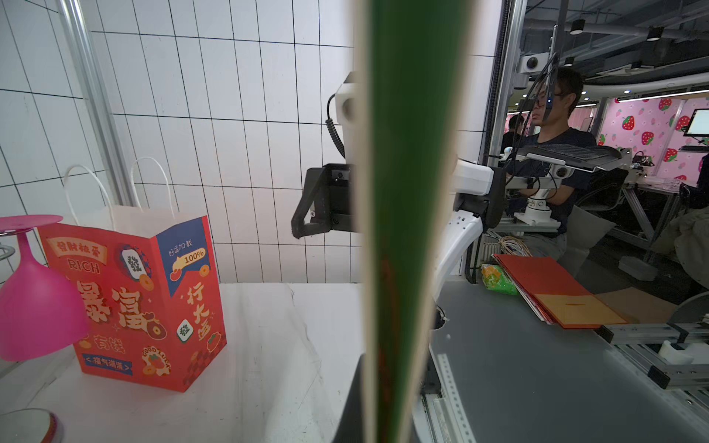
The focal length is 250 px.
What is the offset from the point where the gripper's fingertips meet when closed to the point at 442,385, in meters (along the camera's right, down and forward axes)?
(0.137, 0.228, 0.361)

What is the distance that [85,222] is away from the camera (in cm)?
38.5

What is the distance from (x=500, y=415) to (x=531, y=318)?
30.1 centimetres

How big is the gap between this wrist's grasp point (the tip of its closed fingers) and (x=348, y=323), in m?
0.523

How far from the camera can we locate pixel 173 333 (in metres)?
0.390

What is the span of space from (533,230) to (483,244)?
61.5 centimetres

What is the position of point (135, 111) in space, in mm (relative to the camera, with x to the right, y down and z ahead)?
(-578, -260, 620)

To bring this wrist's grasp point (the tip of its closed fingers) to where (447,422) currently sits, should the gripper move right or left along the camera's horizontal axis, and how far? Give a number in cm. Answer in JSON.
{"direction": "right", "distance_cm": 12.8}

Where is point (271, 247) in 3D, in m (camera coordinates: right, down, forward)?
(-0.289, 0.071, 0.753)

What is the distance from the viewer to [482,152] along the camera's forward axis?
2.249 ft

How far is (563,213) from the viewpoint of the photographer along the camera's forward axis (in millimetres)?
1321

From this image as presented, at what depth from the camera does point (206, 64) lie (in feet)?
1.955

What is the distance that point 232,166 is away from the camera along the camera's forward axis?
26.48 inches

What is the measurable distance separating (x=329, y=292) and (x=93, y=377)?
1.521ft

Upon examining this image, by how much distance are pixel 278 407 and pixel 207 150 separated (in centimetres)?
59.4

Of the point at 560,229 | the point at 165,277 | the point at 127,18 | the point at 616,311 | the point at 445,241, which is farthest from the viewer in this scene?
the point at 560,229

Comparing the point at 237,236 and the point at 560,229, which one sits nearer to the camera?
the point at 237,236

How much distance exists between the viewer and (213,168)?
0.672 m

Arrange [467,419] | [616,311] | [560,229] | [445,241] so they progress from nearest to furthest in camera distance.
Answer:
1. [467,419]
2. [445,241]
3. [616,311]
4. [560,229]

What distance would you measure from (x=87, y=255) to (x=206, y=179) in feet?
1.139

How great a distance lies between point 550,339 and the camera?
1.852ft

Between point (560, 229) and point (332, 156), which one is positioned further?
point (560, 229)

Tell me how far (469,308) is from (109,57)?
1045mm

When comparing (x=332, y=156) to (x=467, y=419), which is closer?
(x=467, y=419)

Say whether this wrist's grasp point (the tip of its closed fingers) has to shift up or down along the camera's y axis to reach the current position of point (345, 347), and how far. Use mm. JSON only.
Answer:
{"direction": "down", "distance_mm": 197}

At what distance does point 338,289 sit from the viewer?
706 millimetres

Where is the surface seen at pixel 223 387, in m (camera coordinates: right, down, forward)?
(-0.251, 0.270, 0.434)
